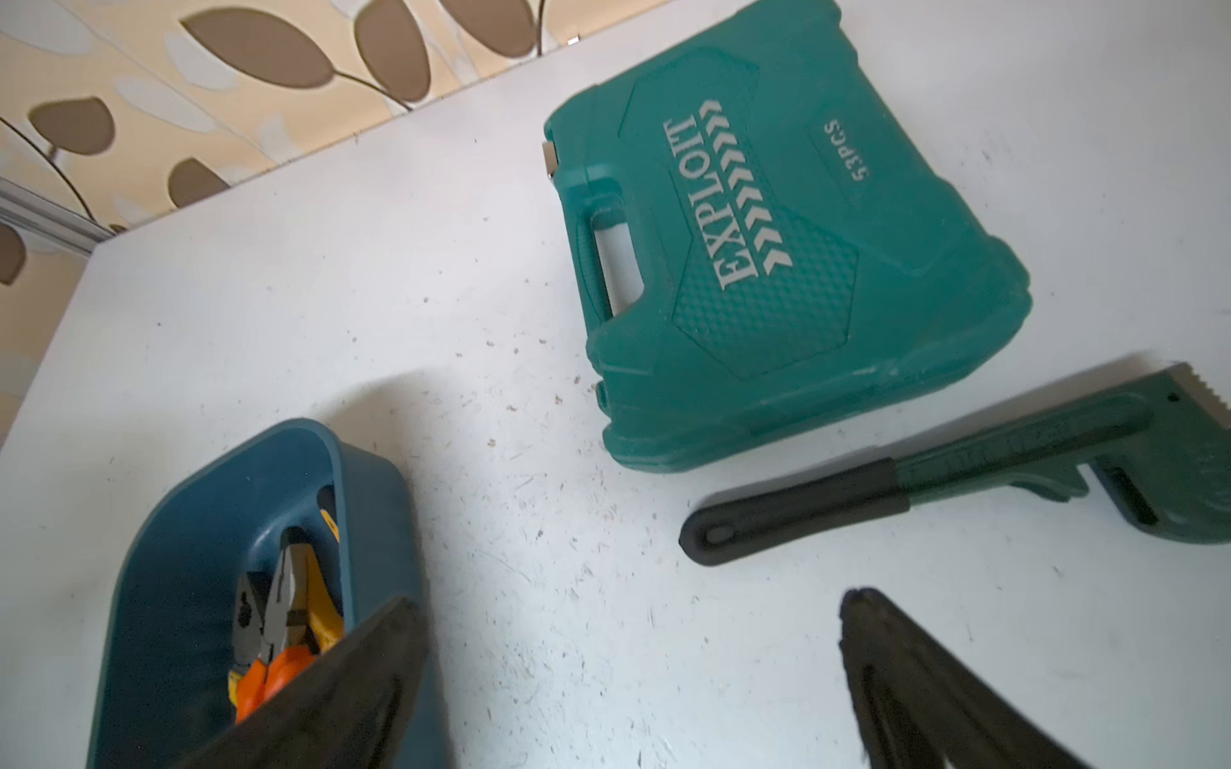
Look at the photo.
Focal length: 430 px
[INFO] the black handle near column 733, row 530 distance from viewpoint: 21.6 cm
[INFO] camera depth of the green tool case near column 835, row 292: 19.7 cm
